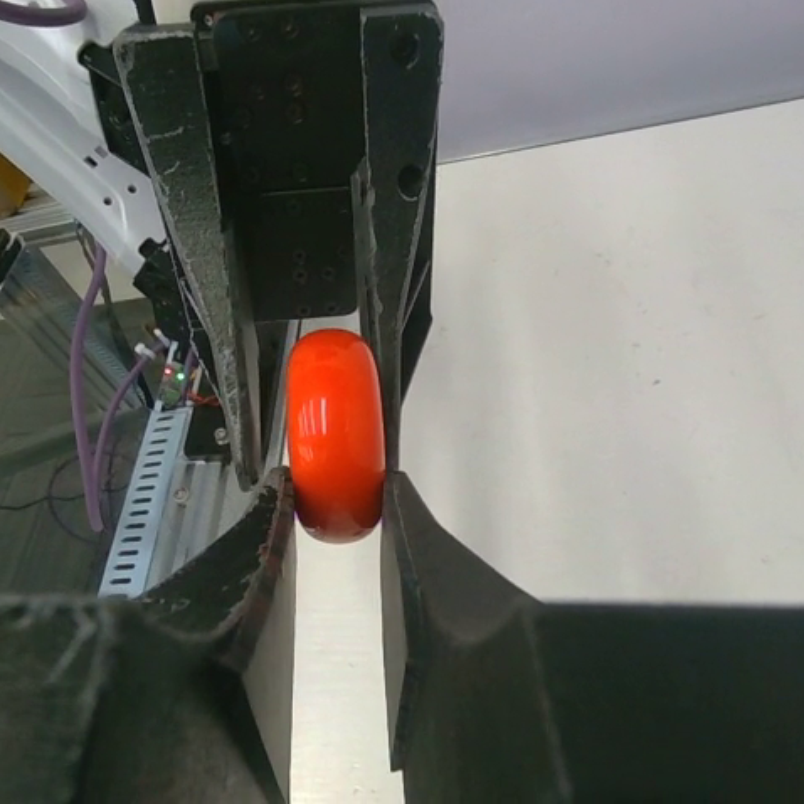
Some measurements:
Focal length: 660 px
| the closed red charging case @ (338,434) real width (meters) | 0.020 |
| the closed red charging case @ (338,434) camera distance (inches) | 5.1 |
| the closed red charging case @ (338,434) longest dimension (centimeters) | 4.6 |
